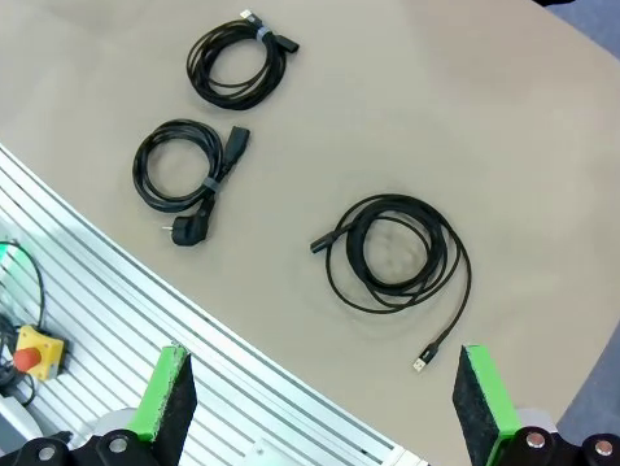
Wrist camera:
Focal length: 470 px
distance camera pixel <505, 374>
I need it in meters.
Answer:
0.518 meters
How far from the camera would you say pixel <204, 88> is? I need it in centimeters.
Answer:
58.4 centimeters
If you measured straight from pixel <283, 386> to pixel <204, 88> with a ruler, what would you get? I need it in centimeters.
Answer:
44.4 centimeters
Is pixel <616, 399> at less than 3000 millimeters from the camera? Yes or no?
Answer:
Yes
